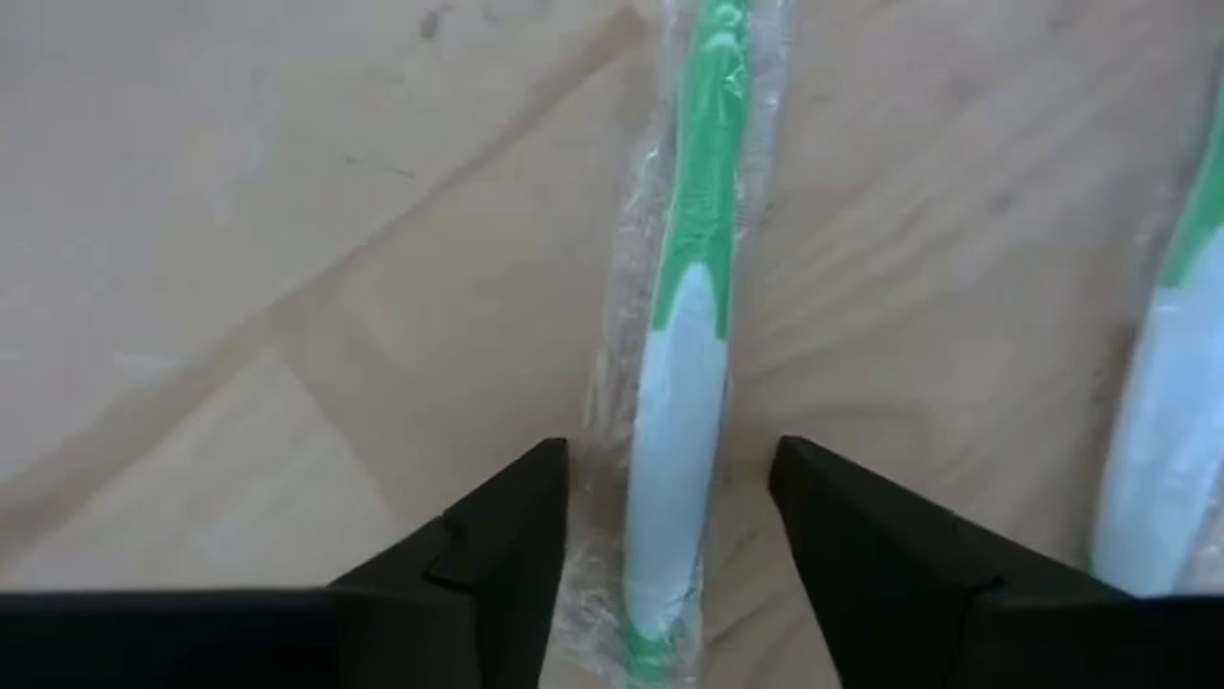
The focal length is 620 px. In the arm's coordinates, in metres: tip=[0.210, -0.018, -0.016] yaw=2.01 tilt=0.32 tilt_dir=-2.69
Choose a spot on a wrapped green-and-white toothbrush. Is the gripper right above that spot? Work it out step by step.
Wrapped green-and-white toothbrush: at (677, 362)
Going straight down, the gripper lands at: (674, 458)
Gap right in the image ≈ 0.000 m
Gap up in the image ≈ 0.018 m
Image right, in the arm's axes = (cos(yaw), sin(yaw)) = (cos(2.01), sin(2.01)) = (-0.425, 0.905)
Image up, in the arm's axes = (-sin(yaw), cos(yaw)) = (-0.905, -0.425)
Move = gap right × image right + gap up × image up = 0.000 × (-0.425, 0.905) + 0.018 × (-0.905, -0.425) = (-0.016, -0.008) m
New position = tip + move = (0.210, -0.018) + (-0.016, -0.008) = (0.194, -0.026) m
Distance to move = √((-0.016)² + (-0.008)²) = 0.018 m
Lined up (within 0.02 m)? 0.018 < 0.02, so yes
